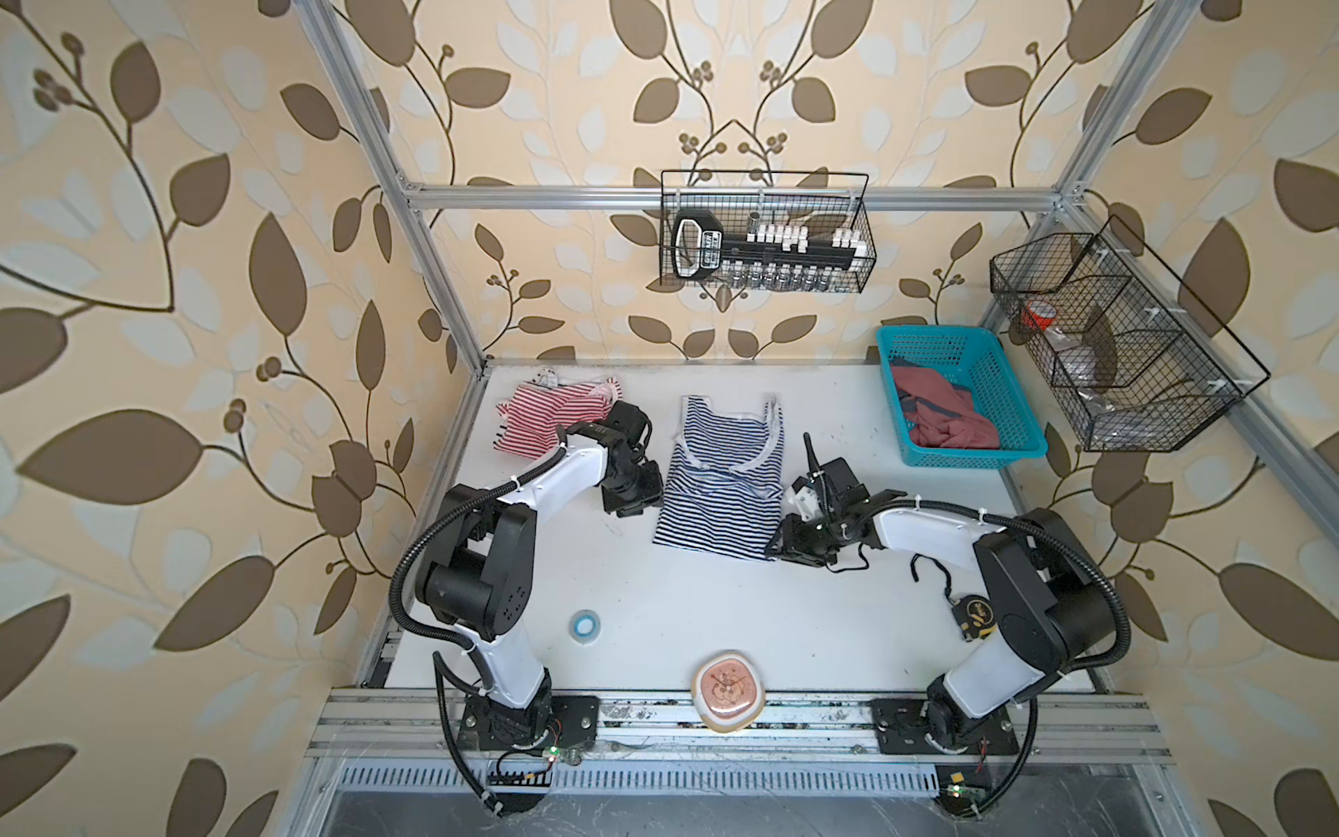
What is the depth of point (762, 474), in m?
1.032
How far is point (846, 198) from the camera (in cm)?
91.4
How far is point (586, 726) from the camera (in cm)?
75.1
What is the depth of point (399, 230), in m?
0.966
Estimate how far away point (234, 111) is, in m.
0.618
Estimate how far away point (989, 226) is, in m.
0.992
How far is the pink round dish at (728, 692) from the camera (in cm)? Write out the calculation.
True span ≈ 11.1 cm
Edge pixels: (691, 692), (766, 692)
Span in pixels = 766 - 691 = 75 px
Focal length ≈ 510 px
Depth = focal length · true span / span in pixels = 510 · 11.1 / 75 = 75.5 cm
